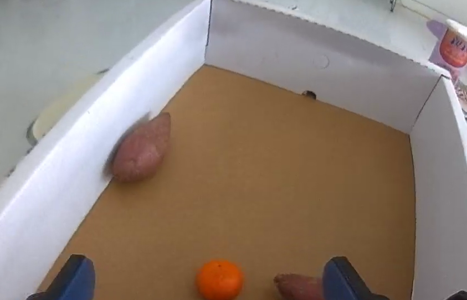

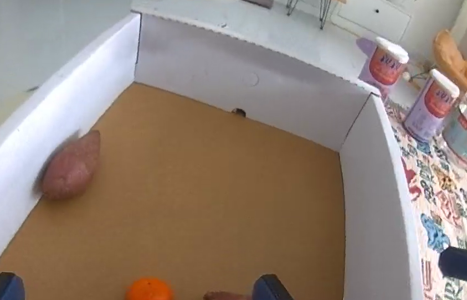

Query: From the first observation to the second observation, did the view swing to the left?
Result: No.
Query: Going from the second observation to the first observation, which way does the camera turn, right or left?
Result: Left.
